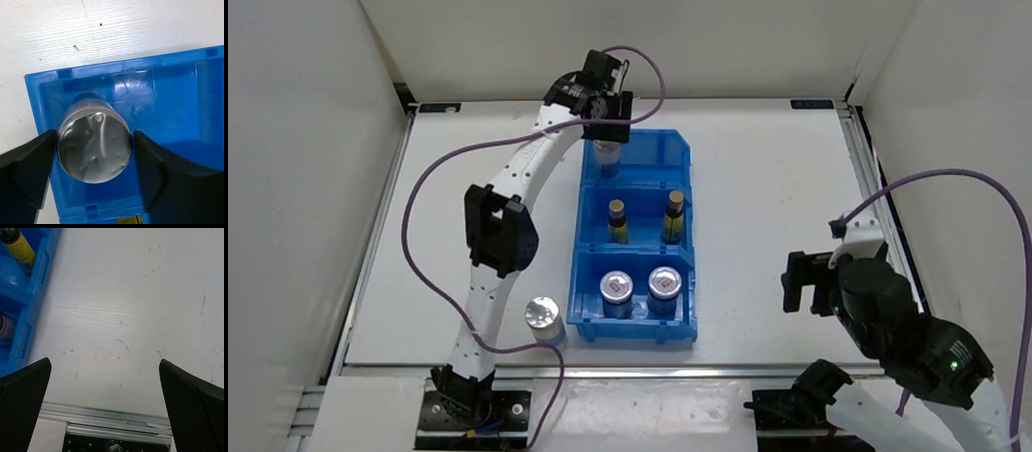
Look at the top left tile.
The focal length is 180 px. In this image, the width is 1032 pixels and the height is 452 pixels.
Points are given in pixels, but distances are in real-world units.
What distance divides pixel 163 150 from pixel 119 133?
36mm

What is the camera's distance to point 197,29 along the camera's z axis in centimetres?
27.4

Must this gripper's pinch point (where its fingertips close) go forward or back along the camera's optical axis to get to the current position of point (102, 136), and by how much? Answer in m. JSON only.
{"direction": "back", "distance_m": 0.027}

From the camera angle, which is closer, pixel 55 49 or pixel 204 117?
pixel 55 49

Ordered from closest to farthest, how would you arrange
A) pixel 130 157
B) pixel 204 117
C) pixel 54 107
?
pixel 130 157 → pixel 54 107 → pixel 204 117

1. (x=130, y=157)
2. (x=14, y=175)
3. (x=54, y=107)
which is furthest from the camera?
(x=54, y=107)

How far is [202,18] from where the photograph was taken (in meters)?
0.272

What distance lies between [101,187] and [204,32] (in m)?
0.261

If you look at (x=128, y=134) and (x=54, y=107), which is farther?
(x=54, y=107)

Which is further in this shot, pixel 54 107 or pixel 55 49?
pixel 55 49

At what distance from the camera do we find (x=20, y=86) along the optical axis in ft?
0.863

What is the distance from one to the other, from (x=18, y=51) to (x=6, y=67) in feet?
0.098

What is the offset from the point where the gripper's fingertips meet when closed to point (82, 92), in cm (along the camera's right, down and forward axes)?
(-2.8, -4.6, 11.4)

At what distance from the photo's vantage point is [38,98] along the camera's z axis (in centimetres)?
16.6

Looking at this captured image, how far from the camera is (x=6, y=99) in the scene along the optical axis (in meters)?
0.264

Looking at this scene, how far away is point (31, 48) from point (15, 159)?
0.732 ft

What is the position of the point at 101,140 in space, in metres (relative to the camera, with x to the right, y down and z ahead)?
(-0.007, 0.019, 0.122)

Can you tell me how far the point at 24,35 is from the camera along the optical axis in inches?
9.84

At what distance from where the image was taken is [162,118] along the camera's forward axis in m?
0.294

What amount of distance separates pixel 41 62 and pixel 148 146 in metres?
0.220

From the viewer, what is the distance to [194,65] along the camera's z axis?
0.282m

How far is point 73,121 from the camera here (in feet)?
0.387

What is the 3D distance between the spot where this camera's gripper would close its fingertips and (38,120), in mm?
61

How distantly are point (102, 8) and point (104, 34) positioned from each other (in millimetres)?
34

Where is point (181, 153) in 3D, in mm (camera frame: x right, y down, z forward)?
(106, 64, 284)

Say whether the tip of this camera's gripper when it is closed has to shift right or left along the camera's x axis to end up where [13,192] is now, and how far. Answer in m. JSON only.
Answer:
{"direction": "left", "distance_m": 0.018}

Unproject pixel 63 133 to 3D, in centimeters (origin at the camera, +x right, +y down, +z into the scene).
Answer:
(-3.2, 1.4, 11.8)
